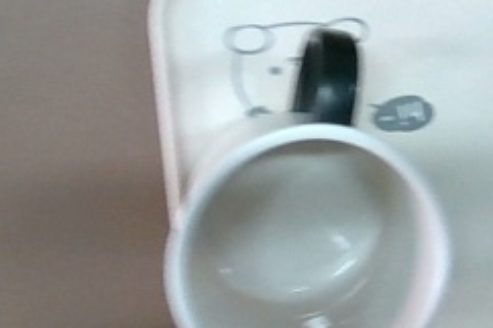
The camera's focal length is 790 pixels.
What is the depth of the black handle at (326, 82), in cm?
28.6
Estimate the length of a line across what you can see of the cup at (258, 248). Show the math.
True span: about 9.0 cm
Edge pixels: (168, 294), (413, 170)
Span in the image = sqrt((413 - 168)^2 + (294 - 170)^2) = 275 px
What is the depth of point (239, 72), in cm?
33.2
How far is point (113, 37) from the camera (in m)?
0.32
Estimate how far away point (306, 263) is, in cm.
34.6
